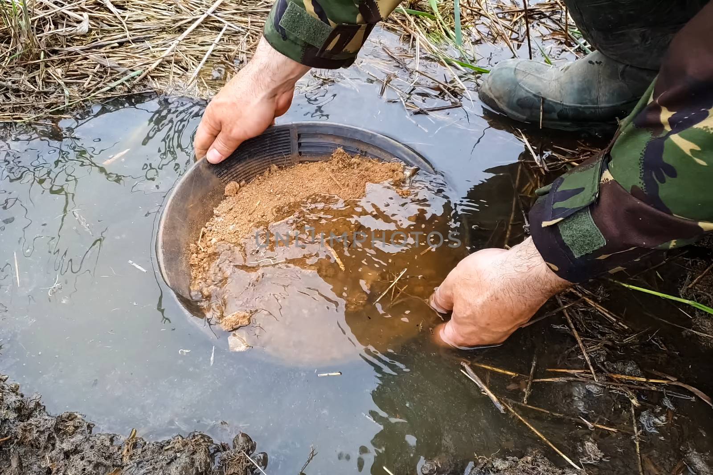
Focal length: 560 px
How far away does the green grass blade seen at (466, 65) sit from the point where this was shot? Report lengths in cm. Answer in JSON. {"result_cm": 83.1}
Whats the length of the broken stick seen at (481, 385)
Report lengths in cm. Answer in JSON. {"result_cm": 6.6}
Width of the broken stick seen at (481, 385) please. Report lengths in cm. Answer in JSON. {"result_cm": 0.7}
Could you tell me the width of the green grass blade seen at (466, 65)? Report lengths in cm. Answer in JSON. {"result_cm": 0.7}
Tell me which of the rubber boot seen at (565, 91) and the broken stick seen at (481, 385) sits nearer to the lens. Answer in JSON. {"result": "broken stick"}
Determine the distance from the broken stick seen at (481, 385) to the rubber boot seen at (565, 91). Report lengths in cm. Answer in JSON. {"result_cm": 45.6}
